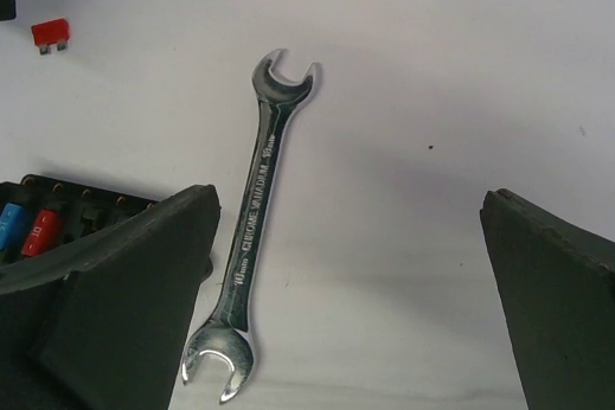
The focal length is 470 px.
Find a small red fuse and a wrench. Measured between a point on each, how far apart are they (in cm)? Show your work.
Small red fuse: at (51, 32), depth ≈ 26.5 cm
Wrench: at (222, 339), depth ≈ 21.1 cm
Offset across the image ≈ 19.1 cm
Depth offset = 26.5 − 21.1 = 5.4 cm
Total distance = √(offset across the image² + depth offset²) = √(19.1² + 5.4²) = 19.8 cm
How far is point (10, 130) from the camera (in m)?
0.247
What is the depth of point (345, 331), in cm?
21.5
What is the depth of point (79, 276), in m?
0.076
